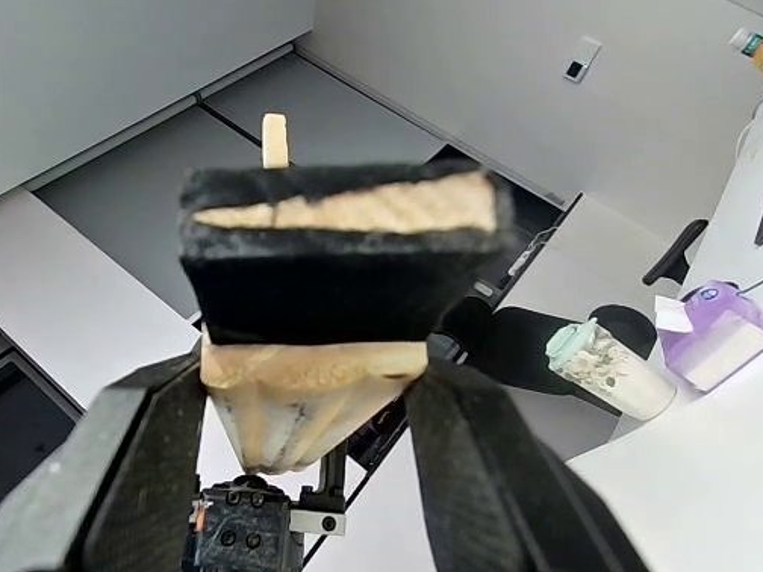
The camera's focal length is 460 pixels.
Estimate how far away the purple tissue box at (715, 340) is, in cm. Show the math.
True span ≈ 9.7 cm
Edge pixels: (686, 302), (736, 368)
Apparent span = √((736 - 686)² + (368 - 302)²) = 83 px
Distance from the camera = focal length · true span / apparent span = 460 · 9.7 / 83 = 53.8 cm
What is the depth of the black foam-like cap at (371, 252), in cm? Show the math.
True span ≈ 4.6 cm
Edge pixels: (181, 259), (496, 249)
Apparent span = √((496 - 181)² + (259 - 249)²) = 315 px
Distance from the camera = focal length · true span / apparent span = 460 · 4.6 / 315 = 6.7 cm
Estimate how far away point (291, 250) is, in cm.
6.7
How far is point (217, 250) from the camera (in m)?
0.07
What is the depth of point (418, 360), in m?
0.09
